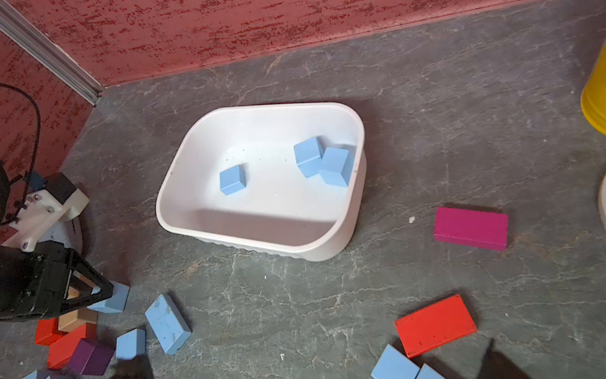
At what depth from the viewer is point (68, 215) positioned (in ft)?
1.30

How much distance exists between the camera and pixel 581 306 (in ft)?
0.85

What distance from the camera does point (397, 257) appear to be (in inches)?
13.06

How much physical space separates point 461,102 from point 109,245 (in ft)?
1.68

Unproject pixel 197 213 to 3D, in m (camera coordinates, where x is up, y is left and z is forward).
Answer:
(-0.029, 0.139, 0.449)

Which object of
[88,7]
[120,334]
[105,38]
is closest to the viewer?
[120,334]

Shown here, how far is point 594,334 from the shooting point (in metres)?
0.25

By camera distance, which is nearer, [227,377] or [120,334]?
[227,377]

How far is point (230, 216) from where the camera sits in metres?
0.43

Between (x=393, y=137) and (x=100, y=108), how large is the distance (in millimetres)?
622

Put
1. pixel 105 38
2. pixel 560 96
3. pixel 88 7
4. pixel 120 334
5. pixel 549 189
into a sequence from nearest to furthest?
pixel 549 189 < pixel 560 96 < pixel 120 334 < pixel 88 7 < pixel 105 38

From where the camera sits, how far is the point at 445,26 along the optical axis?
445mm

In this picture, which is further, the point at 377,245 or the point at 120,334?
the point at 120,334

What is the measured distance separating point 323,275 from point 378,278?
57 mm

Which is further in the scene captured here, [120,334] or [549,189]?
[120,334]

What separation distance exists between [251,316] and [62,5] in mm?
619

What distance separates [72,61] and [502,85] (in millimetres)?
822

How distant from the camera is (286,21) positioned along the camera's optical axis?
1.758 ft

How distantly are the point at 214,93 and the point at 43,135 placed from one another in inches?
16.07

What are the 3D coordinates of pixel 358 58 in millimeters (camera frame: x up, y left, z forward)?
(177, -81, 483)

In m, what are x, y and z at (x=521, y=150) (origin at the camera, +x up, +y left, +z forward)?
(0.037, -0.222, 0.332)

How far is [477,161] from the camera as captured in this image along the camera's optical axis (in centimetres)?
34.5

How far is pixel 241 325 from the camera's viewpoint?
36.4cm
